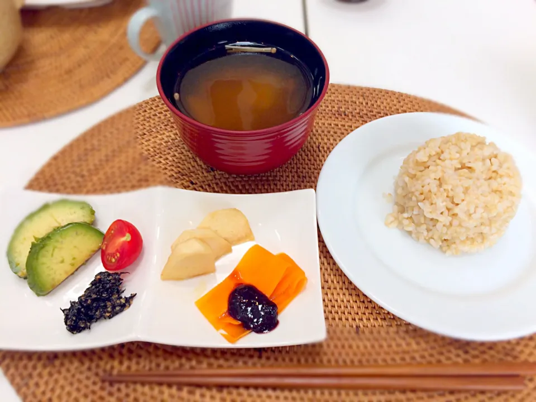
Tell me how far it is between the brown rice ball near x=456, y=194 and the avocado slice near x=44, y=227. Give it in cm. Answer in JSON.
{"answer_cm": 25}
How far back from the lens is the wooden chopstick near x=334, y=381 in cm? Answer in JSON.
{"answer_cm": 27}
depth from camera for the brown rice ball
Give it in cm. Answer in JSON.
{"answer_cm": 32}
How far apart are the orange pickled vegetable slice near x=259, y=277 and the wooden chopstick near x=334, y=381 in real space, point to point in cm? Answer in JSON.
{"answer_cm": 7}
